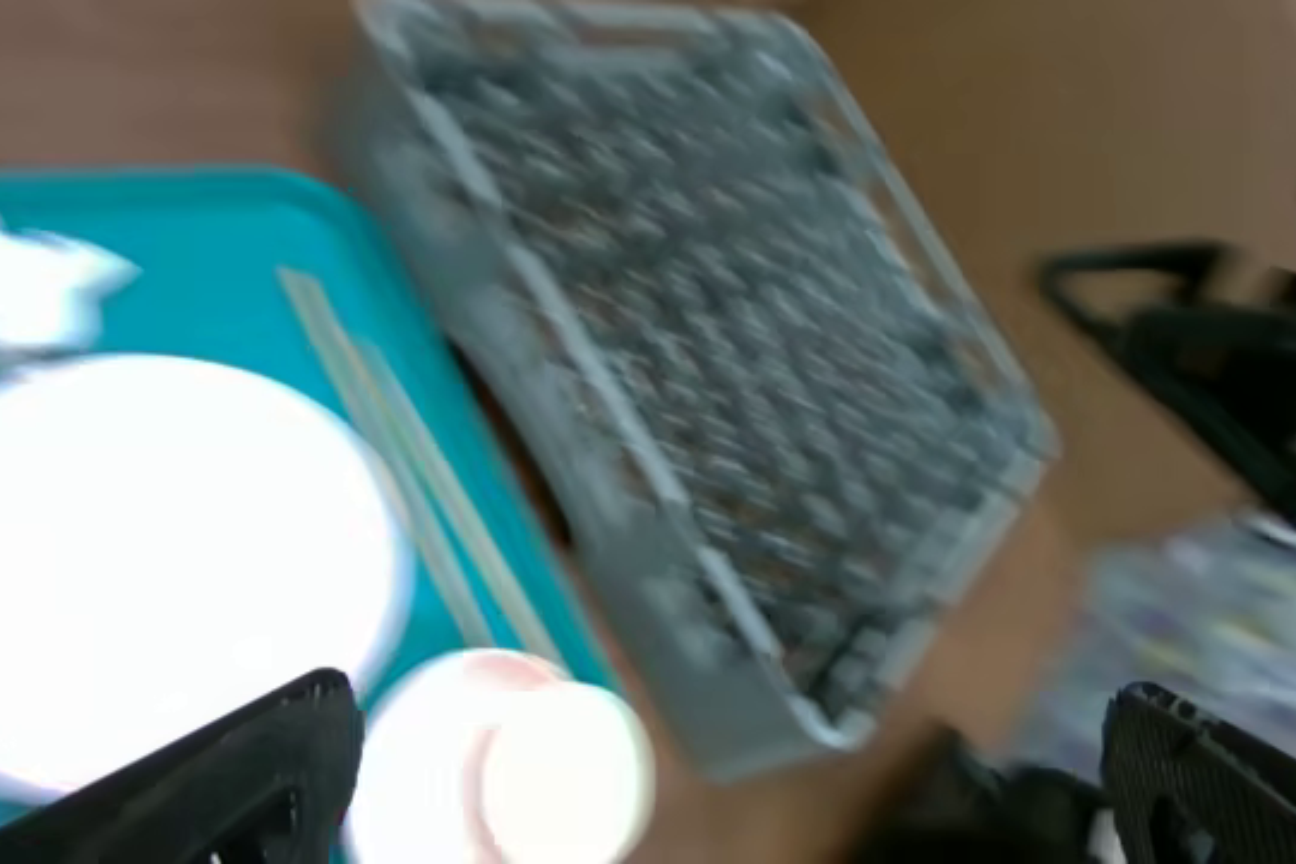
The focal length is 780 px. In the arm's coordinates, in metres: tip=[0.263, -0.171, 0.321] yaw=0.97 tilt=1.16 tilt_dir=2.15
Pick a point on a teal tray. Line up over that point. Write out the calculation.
Teal tray: at (212, 226)
Spot straight below the gripper: (196, 845)
Error right in the image ≈ -0.085 m (measured in the arm's xy plane; from this camera angle, the point appears right of the landing spot)
Error up in the image ≈ 0.285 m
Image right, in the arm's axes = (cos(yaw), sin(yaw)) = (cos(0.97), sin(0.97)) = (0.565, 0.825)
Image up, in the arm's axes = (-sin(yaw), cos(yaw)) = (-0.825, 0.565)
Move = error right * image right + error up * image up = -0.085 * (0.565, 0.825) + 0.285 * (-0.825, 0.565) = (-0.283, 0.091) m
New position = tip + move = (0.263, -0.171) + (-0.283, 0.091) = (-0.020, -0.080) m
Length of the move = sqrt((-0.283)^2 + 0.091^2) = 0.297 m
Lined up to begin with (within 0.02 m)? 0.297 >= 0.02, so no
